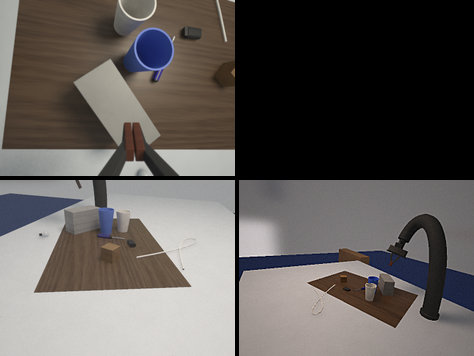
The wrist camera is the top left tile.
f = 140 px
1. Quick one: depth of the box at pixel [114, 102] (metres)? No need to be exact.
0.22 metres
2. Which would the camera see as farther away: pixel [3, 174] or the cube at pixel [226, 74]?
the cube at pixel [226, 74]
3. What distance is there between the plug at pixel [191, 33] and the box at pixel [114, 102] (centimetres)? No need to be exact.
27 centimetres
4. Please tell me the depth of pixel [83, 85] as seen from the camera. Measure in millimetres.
206 millimetres
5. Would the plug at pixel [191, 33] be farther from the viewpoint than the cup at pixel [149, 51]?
yes
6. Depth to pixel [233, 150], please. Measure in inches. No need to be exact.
15 inches
